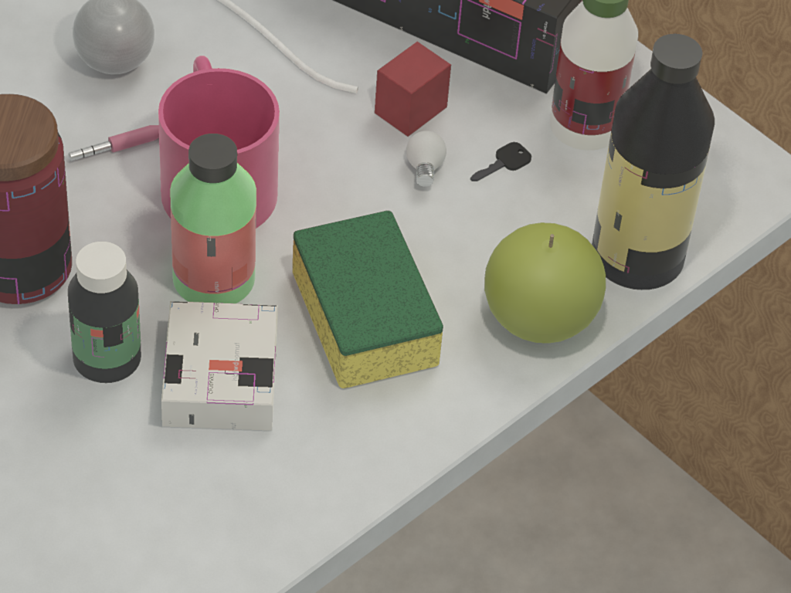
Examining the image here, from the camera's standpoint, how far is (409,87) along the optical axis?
165.8cm

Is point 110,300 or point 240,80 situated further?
point 240,80

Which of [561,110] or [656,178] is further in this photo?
[561,110]

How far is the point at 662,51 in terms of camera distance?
148.4 centimetres

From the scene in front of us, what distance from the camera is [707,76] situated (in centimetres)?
218.4

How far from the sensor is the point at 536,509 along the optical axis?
2516mm

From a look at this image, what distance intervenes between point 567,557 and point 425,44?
871 millimetres

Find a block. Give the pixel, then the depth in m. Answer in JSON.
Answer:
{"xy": [412, 89], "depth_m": 1.657}

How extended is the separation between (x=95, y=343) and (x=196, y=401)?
0.238 feet

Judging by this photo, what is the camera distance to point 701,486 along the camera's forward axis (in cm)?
254.6

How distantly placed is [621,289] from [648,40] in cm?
65.9

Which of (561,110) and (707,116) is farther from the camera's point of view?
(561,110)

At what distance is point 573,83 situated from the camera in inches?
64.79

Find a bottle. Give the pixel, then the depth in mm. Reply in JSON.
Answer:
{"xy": [654, 169], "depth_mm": 1521}

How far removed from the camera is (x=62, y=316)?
1.571m

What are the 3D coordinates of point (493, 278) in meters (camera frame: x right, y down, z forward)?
(0.062, -0.011, 1.544)

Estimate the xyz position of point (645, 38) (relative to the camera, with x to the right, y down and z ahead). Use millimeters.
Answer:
(227, -234, 2224)

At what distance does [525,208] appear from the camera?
1.651m

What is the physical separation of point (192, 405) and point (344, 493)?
10.8 cm
